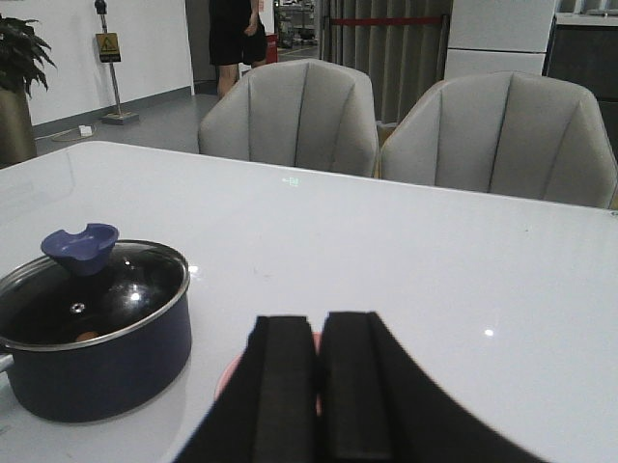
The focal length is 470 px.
further back: point [379, 173] or point [340, 213]: point [379, 173]
more remote of point [498, 293] and point [597, 176]: point [597, 176]
deeper object, point [337, 298] vs point [171, 295]: point [337, 298]
point [457, 205] z distance from camera: 809 millimeters
distance point [337, 298] to point [457, 205]: 348 millimeters
